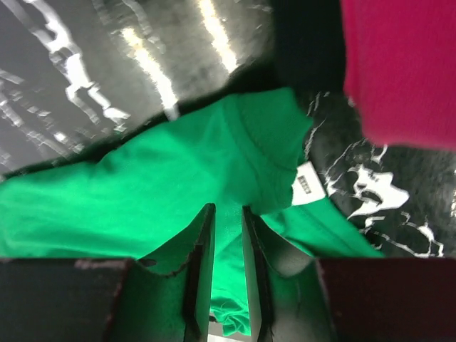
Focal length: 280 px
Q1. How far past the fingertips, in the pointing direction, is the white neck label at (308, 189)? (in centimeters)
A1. 1.1 centimeters

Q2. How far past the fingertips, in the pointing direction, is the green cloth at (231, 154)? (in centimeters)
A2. 1.4 centimeters

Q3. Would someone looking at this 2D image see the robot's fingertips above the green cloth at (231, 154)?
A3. no

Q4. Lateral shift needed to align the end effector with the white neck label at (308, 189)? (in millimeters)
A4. right: 44 millimeters

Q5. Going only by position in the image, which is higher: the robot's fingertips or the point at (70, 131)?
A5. the point at (70, 131)

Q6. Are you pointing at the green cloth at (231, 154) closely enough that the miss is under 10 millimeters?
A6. no

